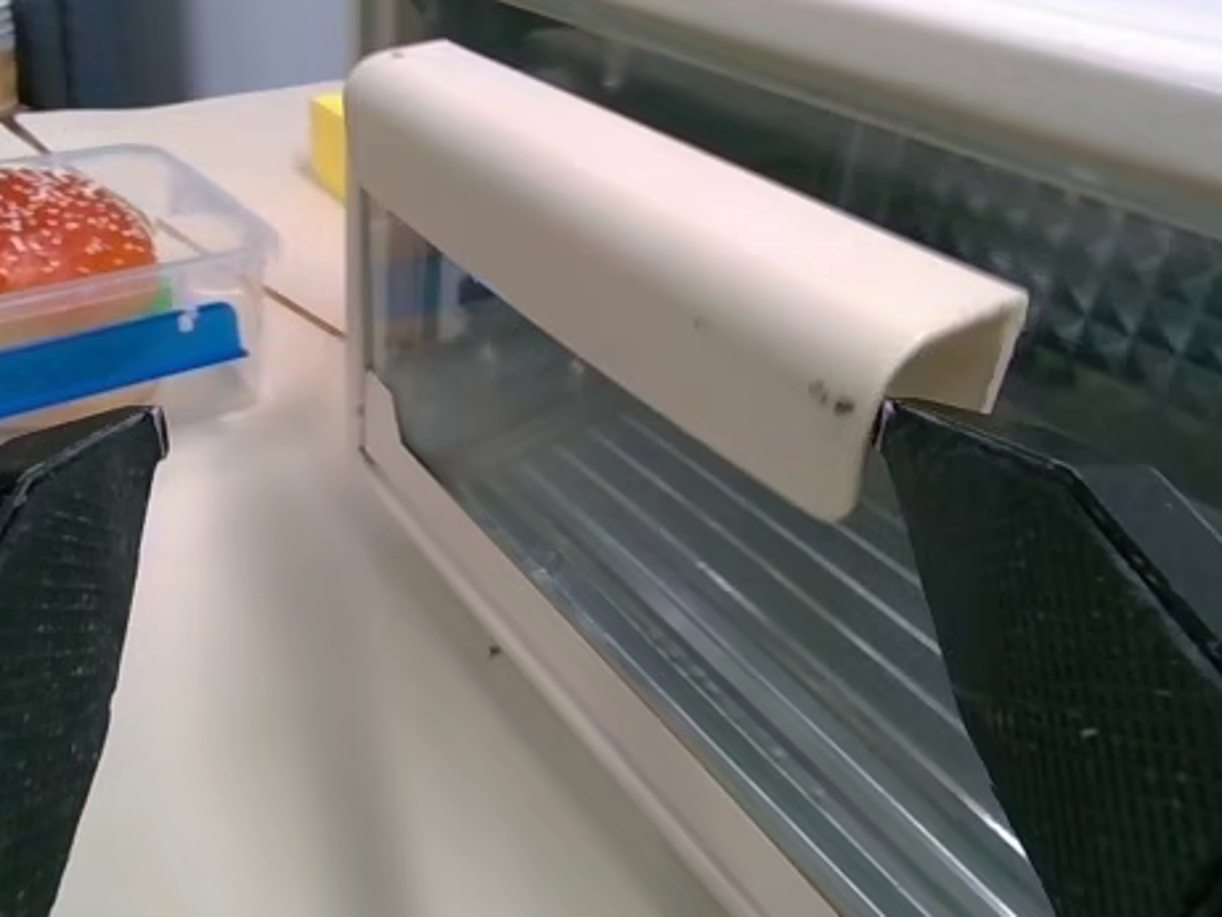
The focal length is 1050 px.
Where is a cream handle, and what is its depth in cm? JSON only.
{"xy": [664, 274], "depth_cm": 12.3}
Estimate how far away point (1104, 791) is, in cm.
6.6
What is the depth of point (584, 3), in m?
0.19
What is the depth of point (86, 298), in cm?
32.4
